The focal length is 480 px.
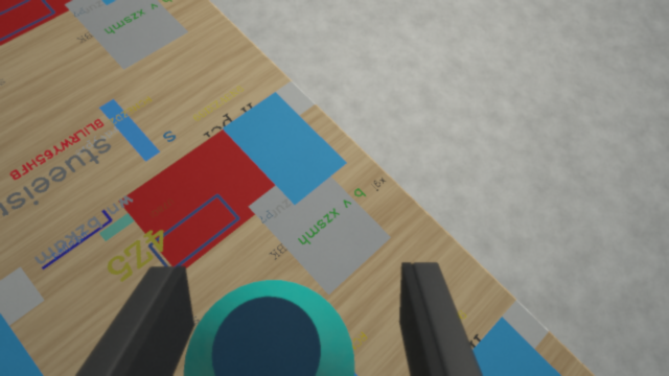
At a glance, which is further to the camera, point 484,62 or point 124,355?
point 484,62

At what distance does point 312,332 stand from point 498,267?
1.240 meters

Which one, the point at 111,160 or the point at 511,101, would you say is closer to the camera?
the point at 111,160

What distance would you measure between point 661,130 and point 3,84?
5.712ft

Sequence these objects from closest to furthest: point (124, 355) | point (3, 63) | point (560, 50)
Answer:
point (124, 355)
point (3, 63)
point (560, 50)

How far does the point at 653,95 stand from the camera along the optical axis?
1.578m

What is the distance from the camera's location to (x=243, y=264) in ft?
1.066

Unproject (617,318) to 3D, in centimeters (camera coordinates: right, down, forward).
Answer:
(74.4, 34.3, 125.8)

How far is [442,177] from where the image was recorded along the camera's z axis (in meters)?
1.374

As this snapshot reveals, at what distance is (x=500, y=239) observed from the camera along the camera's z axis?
131.4 cm

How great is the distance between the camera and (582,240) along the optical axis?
133.8 centimetres

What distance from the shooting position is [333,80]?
4.826ft

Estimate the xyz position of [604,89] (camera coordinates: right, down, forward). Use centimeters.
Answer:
(88.7, -32.4, 156.8)

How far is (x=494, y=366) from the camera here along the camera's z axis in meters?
0.315

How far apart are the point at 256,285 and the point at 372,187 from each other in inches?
7.23

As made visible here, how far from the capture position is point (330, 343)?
0.555ft

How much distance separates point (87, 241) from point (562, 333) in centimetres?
122.5
